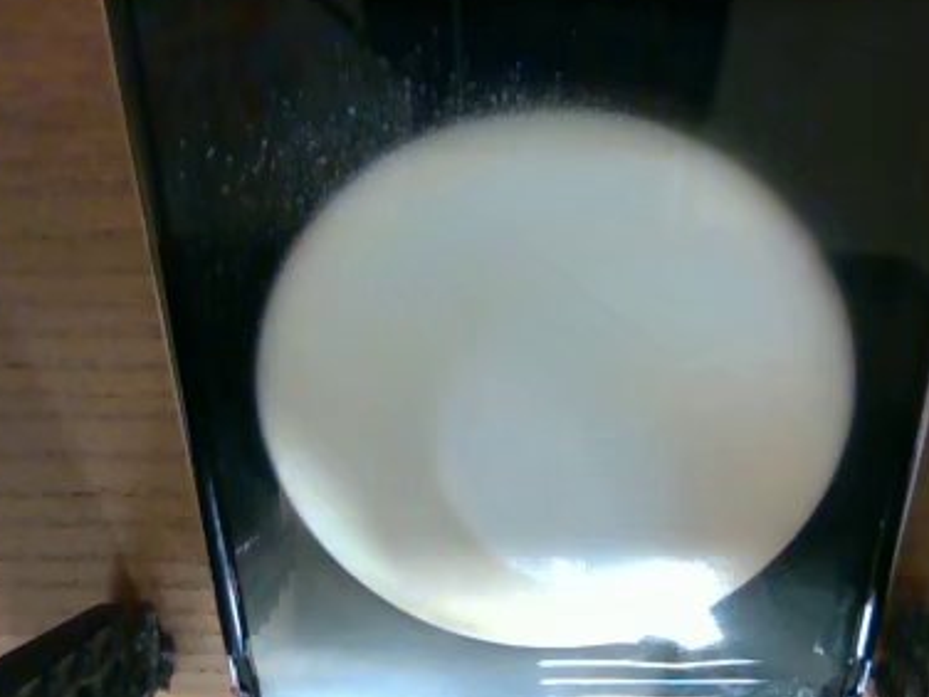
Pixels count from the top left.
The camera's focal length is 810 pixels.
### If I'm looking through this camera, how far away is the phone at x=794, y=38?
(A) 8.1 in
(B) 2.7 in
(C) 4.7 in
(D) 14.1 in
B

### What planar nudge makes the fingers point straight at the phone?
(A) 0.9 in to the left and 2.7 in down
(B) 0.9 in to the right and 2.7 in down
(C) 0.9 in to the right and 2.7 in up
(D) 0.9 in to the left and 2.7 in up
C

